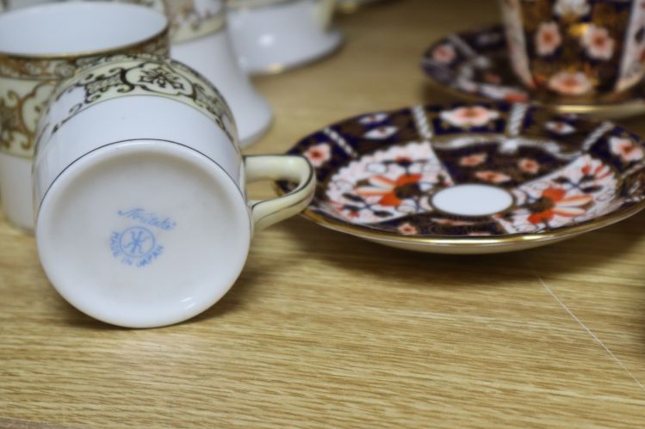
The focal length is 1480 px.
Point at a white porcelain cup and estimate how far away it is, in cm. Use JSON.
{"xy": [149, 192], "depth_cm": 42.4}
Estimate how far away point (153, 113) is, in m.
0.426
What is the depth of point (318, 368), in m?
0.424
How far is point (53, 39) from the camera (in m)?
0.508
